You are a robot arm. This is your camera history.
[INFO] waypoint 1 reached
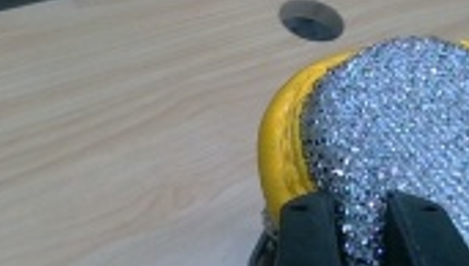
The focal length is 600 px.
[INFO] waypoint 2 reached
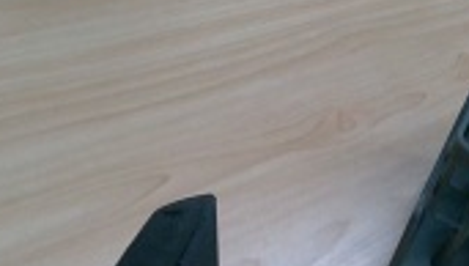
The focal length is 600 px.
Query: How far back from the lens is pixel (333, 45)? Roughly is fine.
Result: 0.38m
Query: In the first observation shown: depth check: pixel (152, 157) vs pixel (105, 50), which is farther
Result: Pixel (105, 50)
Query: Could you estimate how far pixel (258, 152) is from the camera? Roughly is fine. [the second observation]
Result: 0.31m
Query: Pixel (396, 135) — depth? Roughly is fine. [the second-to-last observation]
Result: 0.14m
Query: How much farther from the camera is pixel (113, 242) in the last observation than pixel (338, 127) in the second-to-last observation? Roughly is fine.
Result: 0.14m
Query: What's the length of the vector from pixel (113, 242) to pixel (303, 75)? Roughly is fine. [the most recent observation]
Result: 0.15m
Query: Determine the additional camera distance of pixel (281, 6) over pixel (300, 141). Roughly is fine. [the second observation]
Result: 0.08m
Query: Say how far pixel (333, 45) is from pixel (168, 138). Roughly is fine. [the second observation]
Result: 0.13m
